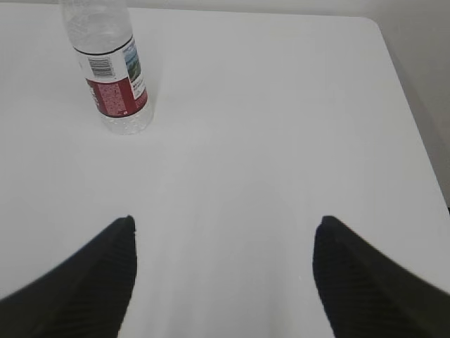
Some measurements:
In the gripper's forward direction, the gap from the tips to the bottle at (110, 67) measures 267 millimeters.
In the plane at right angles to the fingers, the tool must move to align with the bottle at (110, 67) by 112 millimeters left and 8 millimeters up.
